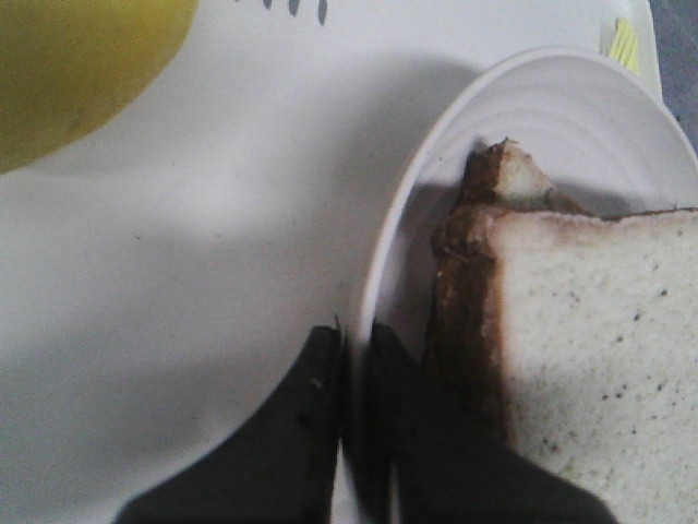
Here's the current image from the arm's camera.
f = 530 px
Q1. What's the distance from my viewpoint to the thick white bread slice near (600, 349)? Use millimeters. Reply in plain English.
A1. The thick white bread slice near (600, 349) sits about 136 mm away.

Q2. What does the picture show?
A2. A dark gripper is at the rim of a white plate holding bread, with a rounded yellow object nearby on a white surface.

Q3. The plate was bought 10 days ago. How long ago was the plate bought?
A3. 10 days ago

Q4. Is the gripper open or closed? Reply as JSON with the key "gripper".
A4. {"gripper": "closed"}

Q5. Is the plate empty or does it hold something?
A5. Holding bread

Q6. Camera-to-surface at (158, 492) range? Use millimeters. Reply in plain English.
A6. The camera is 60 mm from the surface at (158, 492).

